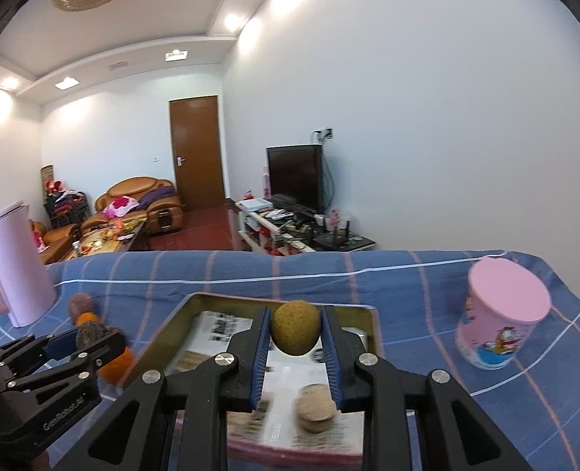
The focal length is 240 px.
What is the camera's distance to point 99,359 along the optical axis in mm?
112

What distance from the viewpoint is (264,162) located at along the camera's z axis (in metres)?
2.62

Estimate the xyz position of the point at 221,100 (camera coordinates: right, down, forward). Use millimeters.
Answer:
(-1261, -2511, 3887)

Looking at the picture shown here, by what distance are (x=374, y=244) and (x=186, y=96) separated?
413.6 cm

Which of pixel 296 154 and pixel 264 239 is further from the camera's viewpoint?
pixel 264 239

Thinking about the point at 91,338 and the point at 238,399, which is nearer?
the point at 238,399

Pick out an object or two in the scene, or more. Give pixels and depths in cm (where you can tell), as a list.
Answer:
- yellow-green fruit [295,327]: 10.4 cm
- pink cartoon cup [500,317]

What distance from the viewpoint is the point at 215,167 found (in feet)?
13.83

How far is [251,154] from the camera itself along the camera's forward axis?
297.9 centimetres

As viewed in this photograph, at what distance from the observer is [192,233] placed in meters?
3.07

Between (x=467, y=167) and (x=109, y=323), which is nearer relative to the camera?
(x=109, y=323)

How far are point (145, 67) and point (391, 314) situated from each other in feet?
15.69

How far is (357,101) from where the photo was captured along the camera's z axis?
4.030ft

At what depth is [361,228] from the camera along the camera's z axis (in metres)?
1.44

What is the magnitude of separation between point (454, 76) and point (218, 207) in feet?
13.64

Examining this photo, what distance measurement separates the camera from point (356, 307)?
22.8 cm

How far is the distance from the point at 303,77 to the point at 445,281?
6.232 ft

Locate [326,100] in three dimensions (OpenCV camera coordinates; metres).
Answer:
(0.244, -0.924, 1.468)
